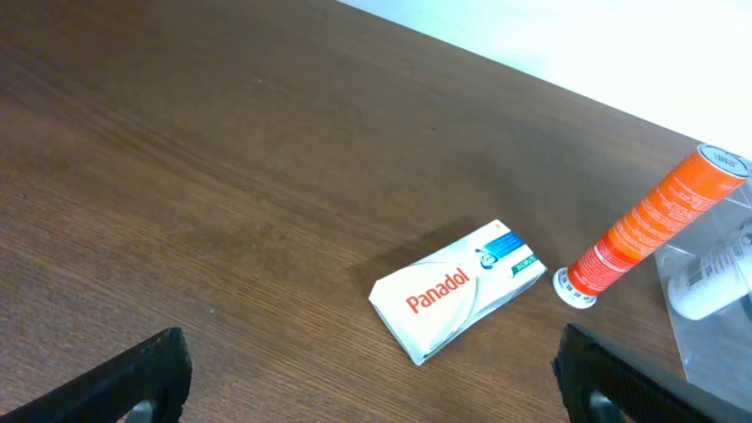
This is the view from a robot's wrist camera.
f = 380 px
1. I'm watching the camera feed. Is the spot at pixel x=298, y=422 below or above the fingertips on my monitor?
Below.
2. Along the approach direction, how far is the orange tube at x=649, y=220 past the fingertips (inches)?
Roughly 5.2 inches.
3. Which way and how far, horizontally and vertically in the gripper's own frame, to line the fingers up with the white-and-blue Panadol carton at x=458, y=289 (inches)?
2.0 inches right, 3.0 inches down.
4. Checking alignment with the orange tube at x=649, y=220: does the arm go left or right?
Right.
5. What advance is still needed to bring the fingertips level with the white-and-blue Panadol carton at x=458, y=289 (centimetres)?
Roughly 12.2 centimetres.
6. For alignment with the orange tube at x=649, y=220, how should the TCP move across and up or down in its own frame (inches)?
6.5 inches right, 1.3 inches down.
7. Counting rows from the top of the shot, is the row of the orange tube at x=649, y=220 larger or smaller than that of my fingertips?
Smaller.
